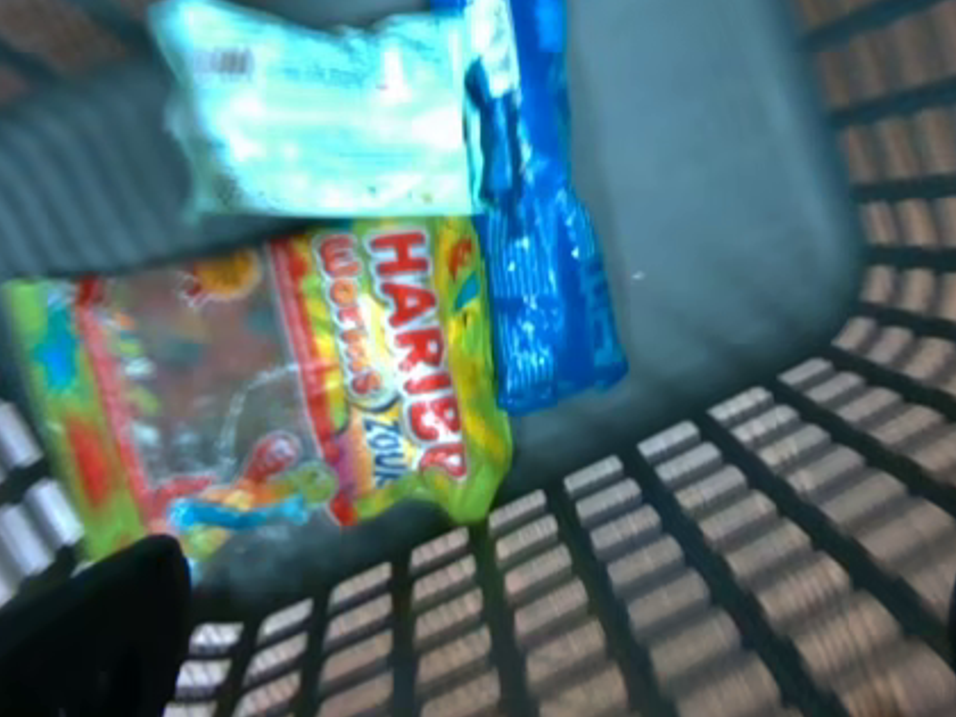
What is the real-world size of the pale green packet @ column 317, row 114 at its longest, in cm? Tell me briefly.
About 11.6 cm, I think.

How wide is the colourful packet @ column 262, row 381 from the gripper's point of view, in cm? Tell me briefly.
I'd say 11.4 cm.

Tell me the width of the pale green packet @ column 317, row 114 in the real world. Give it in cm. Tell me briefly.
Around 7.4 cm across.

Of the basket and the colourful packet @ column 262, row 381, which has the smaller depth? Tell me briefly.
The colourful packet is in front.

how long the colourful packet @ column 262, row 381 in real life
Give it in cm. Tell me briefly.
Maybe 18.1 cm.

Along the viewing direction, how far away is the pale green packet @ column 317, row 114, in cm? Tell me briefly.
29.0 cm from the camera.

